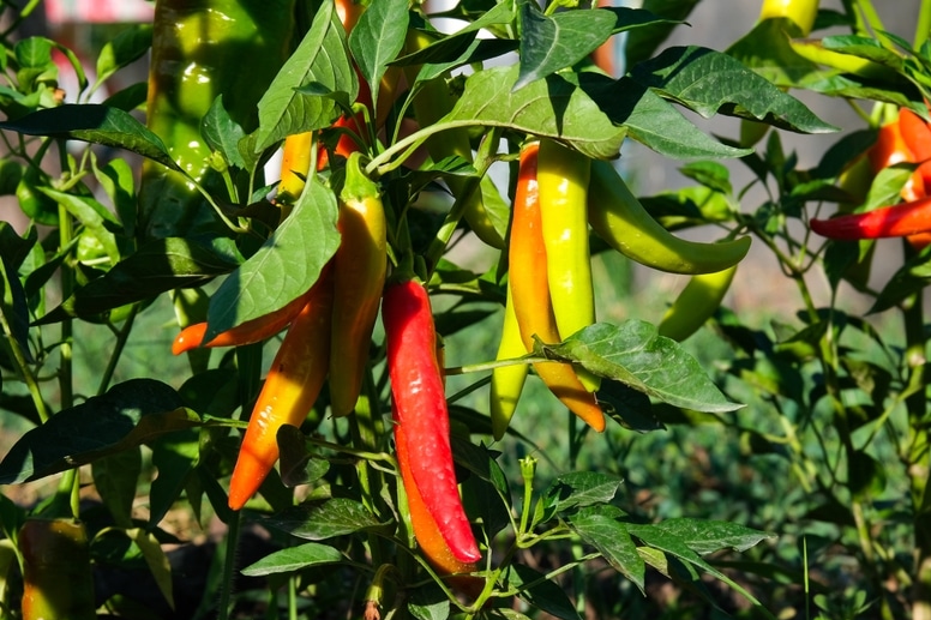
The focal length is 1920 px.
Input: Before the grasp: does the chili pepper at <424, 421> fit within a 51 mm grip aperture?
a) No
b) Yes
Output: b) Yes
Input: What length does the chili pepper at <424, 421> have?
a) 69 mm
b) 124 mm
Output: b) 124 mm
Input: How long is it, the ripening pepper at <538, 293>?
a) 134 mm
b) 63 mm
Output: a) 134 mm
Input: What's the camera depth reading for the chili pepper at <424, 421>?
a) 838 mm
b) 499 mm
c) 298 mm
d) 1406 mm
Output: a) 838 mm
